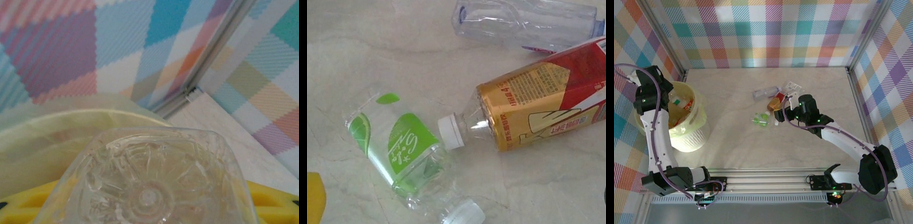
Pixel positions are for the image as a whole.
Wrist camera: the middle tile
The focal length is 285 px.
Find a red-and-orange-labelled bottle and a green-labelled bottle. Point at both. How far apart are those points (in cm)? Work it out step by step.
Red-and-orange-labelled bottle: at (562, 96), depth ~ 23.3 cm
Green-labelled bottle: at (402, 153), depth ~ 23.2 cm
Difference in the image plane ~ 13.9 cm
Depth difference = 23.3 - 23.2 = 0.1 cm
Straight-line distance = sqrt(difference in the image plane**2 + depth difference**2) = sqrt(13.9**2 + 0.1**2) = 13.9 cm
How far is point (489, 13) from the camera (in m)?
0.319
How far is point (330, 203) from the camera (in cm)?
27.7
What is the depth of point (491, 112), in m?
0.236
